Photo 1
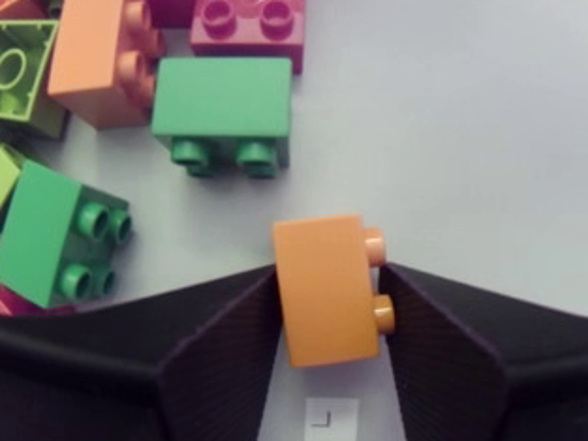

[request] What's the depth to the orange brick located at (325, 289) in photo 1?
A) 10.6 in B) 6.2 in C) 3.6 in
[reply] C
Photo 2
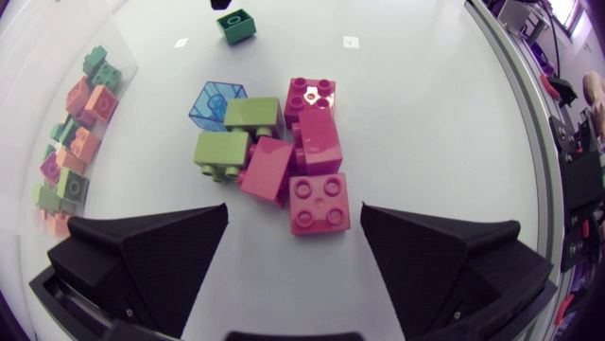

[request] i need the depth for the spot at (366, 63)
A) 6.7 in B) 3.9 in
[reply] A
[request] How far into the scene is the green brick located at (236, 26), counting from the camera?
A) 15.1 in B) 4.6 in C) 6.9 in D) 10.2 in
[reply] C
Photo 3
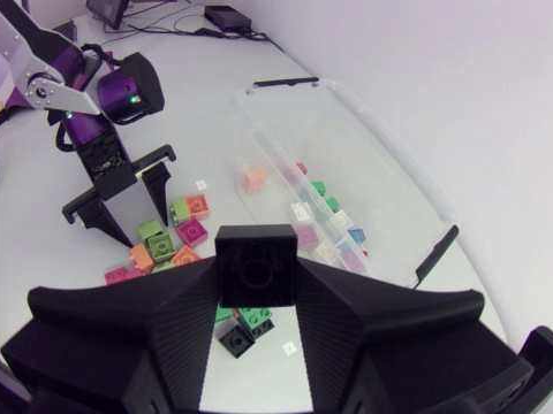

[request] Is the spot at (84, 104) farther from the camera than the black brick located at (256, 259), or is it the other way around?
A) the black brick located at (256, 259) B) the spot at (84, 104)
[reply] B
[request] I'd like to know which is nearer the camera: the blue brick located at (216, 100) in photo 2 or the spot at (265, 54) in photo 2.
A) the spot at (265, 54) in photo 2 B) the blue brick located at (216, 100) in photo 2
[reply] B
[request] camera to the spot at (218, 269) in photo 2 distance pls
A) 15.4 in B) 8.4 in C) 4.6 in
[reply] C
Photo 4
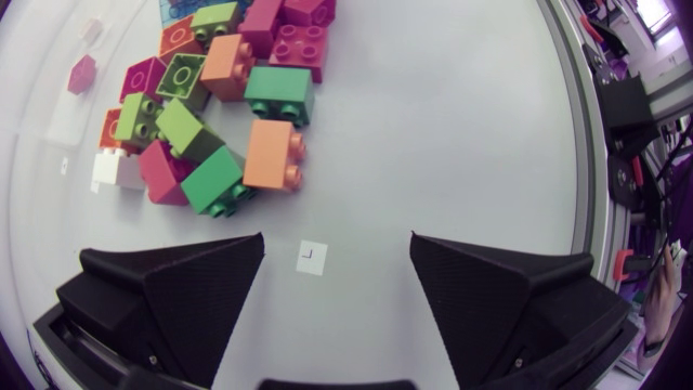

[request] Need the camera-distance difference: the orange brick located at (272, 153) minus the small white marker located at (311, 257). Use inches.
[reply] -0.9 in
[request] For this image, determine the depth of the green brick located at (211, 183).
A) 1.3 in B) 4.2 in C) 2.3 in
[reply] B
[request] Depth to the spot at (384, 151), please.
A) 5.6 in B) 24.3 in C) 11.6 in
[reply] A
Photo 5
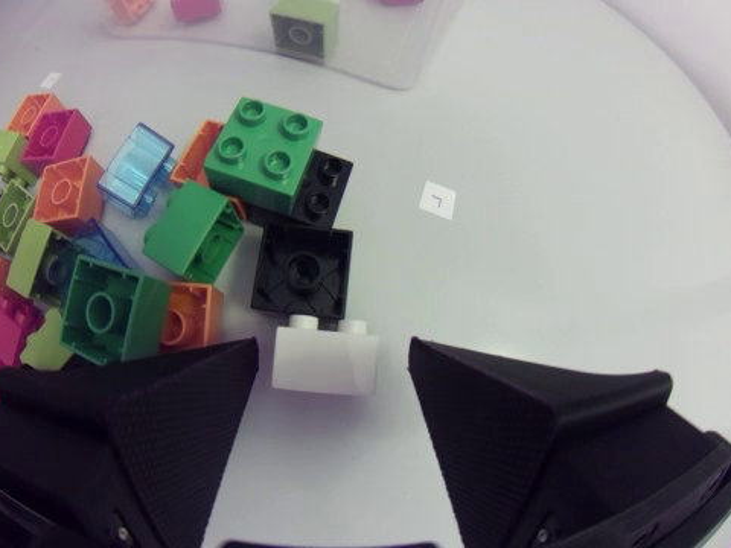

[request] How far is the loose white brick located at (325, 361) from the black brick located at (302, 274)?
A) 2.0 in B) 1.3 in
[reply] B
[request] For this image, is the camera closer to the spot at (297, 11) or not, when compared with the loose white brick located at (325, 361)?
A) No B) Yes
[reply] A
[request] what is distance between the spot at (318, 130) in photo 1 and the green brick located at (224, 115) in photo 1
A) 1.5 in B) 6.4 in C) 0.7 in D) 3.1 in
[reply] A
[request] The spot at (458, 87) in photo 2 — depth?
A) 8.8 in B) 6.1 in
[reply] B
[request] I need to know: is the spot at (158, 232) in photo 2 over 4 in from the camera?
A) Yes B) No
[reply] B
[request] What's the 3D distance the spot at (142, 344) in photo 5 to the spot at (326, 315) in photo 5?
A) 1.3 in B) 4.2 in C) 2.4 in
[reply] C
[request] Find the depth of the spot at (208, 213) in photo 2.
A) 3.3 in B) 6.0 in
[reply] A
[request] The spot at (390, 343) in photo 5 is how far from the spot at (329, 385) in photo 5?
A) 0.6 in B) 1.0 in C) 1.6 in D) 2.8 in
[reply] C
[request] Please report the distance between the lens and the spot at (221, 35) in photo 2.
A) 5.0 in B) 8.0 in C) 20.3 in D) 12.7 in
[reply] B
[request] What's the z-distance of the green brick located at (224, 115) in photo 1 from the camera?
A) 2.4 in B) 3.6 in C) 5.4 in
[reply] B
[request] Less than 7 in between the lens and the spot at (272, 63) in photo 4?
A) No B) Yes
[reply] B
